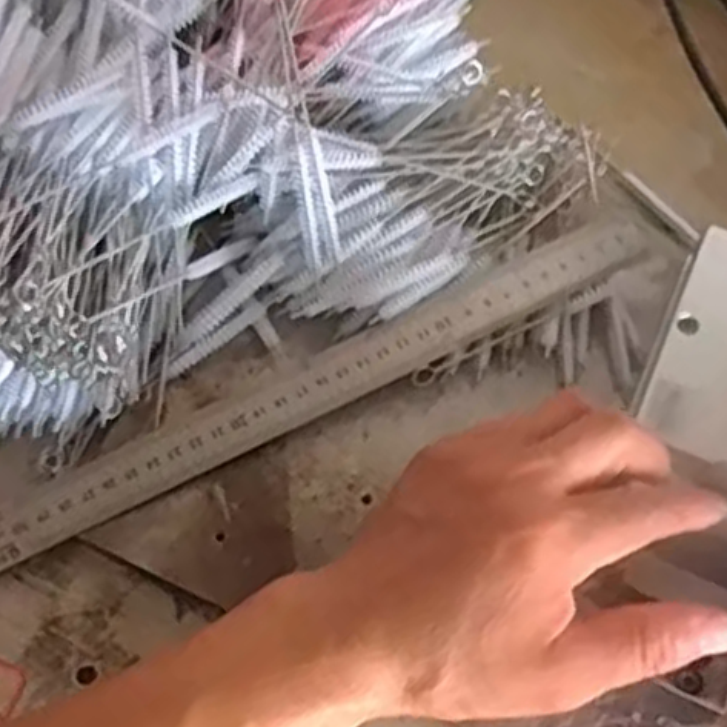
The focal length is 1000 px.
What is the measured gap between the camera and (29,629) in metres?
0.400

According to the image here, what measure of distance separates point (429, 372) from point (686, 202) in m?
0.184

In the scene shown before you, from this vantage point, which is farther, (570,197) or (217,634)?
(570,197)

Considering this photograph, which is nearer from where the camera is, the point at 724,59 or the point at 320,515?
the point at 320,515

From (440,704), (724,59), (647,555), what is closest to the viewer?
(440,704)

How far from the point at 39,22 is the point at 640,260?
284mm

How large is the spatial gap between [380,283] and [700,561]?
0.176 metres

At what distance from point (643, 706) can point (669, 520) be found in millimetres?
83

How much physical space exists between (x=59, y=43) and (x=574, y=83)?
0.920ft

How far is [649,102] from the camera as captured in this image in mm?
557

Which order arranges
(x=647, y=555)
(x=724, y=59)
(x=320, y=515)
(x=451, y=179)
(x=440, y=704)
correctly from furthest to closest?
(x=724, y=59) → (x=451, y=179) → (x=320, y=515) → (x=647, y=555) → (x=440, y=704)

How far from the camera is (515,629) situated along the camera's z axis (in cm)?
33.3

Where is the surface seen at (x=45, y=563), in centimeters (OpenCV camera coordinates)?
(-13.5, 8.5, 41.4)

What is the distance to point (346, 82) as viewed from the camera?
46.8 centimetres

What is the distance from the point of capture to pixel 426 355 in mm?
441

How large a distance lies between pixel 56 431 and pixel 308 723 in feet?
0.555

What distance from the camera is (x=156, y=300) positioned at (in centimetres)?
43.1

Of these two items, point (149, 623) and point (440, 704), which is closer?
point (440, 704)

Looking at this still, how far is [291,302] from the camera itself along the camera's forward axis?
44.1cm

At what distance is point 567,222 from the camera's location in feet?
1.578

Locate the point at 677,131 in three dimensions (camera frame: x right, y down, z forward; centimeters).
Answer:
(16.7, -12.4, 54.9)

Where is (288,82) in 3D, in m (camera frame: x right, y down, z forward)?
(-0.034, -0.123, 0.439)

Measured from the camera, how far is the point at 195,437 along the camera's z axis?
0.422 metres
